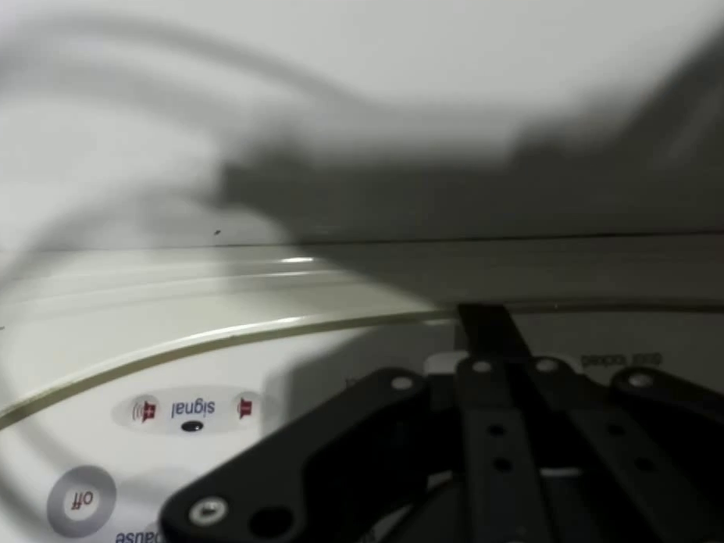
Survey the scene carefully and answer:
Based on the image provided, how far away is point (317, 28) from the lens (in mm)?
150

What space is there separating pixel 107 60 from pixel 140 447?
107 mm

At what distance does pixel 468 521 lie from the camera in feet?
0.249

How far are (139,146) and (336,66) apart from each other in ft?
0.210

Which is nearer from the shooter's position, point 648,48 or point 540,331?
point 648,48

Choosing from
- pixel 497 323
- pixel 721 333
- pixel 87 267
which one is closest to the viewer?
pixel 497 323

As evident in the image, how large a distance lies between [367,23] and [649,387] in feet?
0.363

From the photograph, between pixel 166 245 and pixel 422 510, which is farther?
pixel 166 245

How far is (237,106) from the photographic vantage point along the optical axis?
165 mm

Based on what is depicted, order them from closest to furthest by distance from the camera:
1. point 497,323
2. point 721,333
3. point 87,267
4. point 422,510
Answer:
point 422,510, point 497,323, point 721,333, point 87,267

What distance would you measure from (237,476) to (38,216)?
137 mm

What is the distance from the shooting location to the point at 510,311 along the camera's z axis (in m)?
0.180

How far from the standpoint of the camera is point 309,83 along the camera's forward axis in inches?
6.29

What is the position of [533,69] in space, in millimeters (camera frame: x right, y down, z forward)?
(47, -56, 156)

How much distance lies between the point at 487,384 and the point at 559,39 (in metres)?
0.095

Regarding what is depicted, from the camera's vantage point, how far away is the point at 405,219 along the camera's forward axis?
0.623 feet

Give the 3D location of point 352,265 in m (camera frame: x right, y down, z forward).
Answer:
(-0.003, -0.002, 0.192)

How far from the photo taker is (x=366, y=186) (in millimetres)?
181

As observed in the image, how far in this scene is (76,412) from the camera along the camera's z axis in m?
0.172

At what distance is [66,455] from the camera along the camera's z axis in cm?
16.6

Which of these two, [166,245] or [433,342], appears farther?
[166,245]

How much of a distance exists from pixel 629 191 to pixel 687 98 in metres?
0.032

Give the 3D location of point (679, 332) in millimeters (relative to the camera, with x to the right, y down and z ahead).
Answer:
(98, 19, 174)
